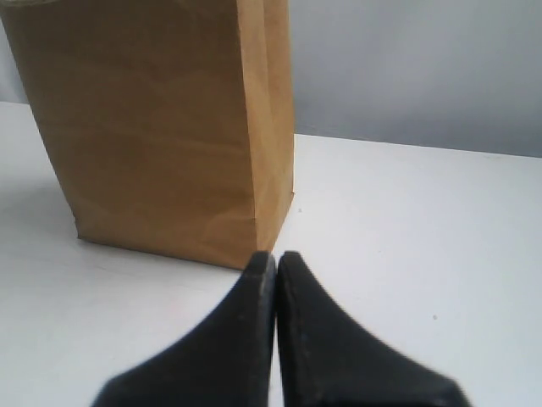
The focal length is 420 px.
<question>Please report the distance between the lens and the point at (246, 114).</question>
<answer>Somewhere near 317 mm.</answer>
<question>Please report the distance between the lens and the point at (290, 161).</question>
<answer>Somewhere near 483 mm.</answer>
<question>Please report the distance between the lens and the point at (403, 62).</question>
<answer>Somewhere near 700 mm.</answer>
